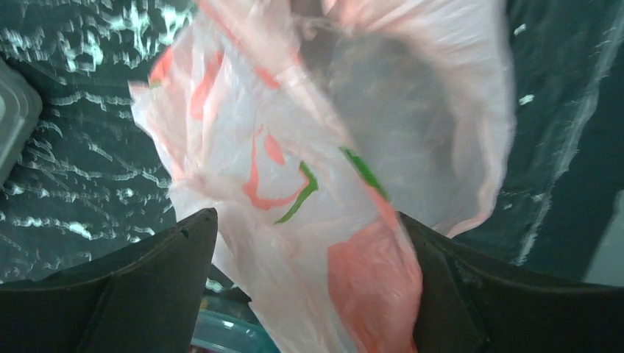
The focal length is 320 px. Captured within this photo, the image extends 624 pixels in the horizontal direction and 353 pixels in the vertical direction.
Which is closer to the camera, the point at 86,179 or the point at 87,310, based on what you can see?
the point at 87,310

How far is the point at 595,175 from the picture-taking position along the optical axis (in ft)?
0.82

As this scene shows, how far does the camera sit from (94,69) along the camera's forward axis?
293 mm

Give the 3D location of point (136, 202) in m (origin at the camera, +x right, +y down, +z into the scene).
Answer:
(-0.176, 0.024, 0.328)

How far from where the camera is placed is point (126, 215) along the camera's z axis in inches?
13.17

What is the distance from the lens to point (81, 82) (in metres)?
0.30

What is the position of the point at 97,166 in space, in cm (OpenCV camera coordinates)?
(-21.4, -1.3, 32.3)

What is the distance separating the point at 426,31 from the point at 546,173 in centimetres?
15.2

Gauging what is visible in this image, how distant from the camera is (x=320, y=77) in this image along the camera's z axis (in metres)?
0.26

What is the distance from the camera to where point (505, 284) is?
0.07m

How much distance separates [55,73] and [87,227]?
162 mm

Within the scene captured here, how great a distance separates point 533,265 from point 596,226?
0.188ft

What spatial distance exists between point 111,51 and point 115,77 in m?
0.02

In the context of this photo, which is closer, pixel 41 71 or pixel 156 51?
pixel 156 51

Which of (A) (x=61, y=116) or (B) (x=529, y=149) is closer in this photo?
(B) (x=529, y=149)

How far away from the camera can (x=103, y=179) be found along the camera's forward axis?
0.33 meters

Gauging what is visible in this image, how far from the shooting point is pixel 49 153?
32.6 centimetres

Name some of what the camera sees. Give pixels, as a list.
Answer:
- bag (324, 146)
